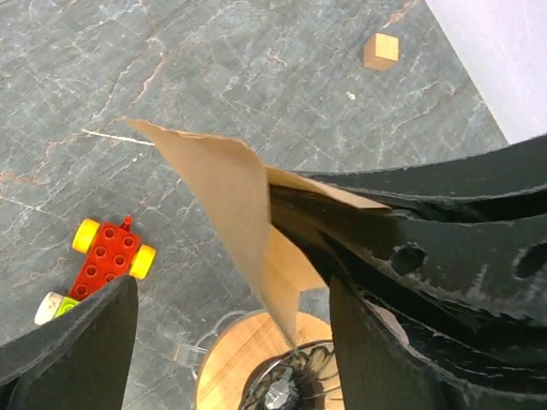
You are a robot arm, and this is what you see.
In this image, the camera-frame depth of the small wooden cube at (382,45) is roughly 18.1 in.
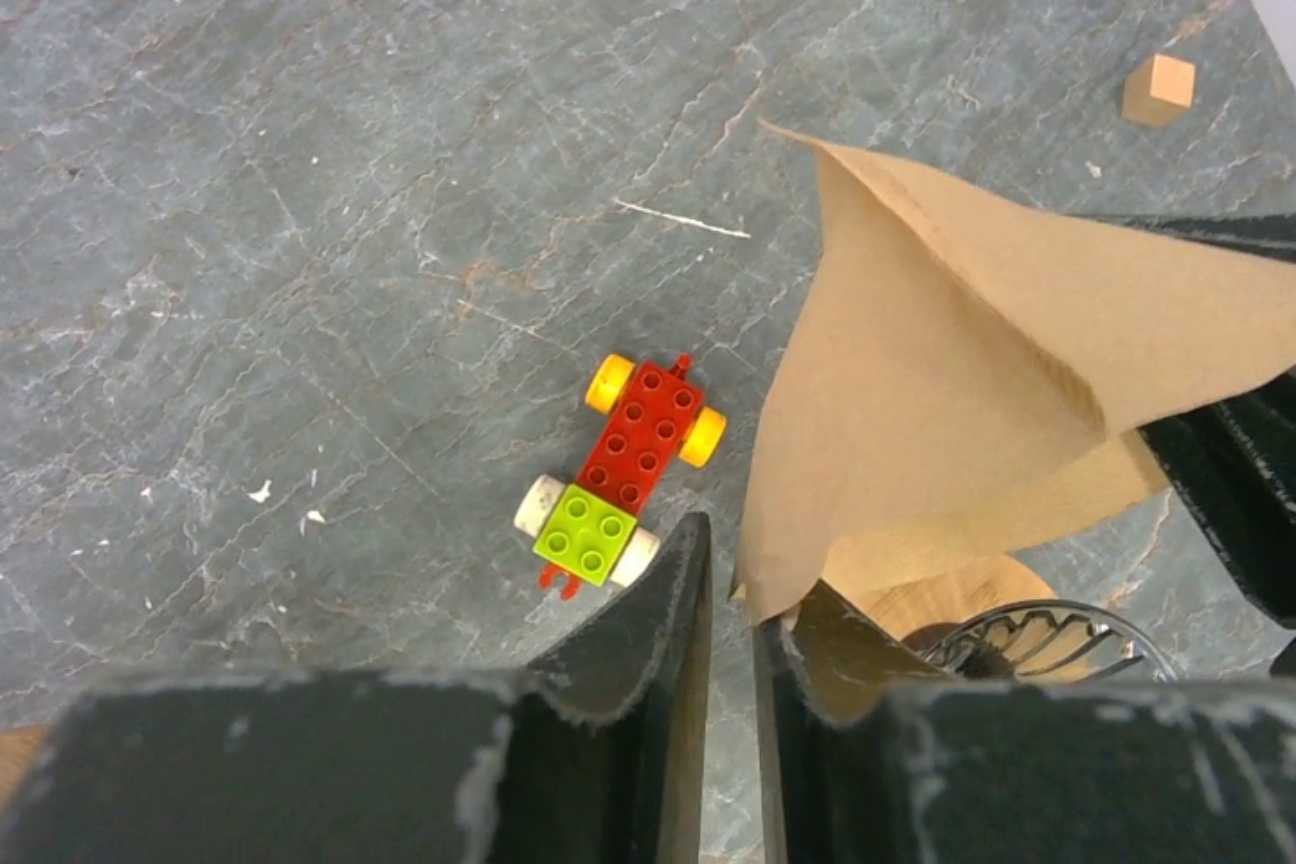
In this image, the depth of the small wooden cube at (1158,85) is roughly 16.3 in.
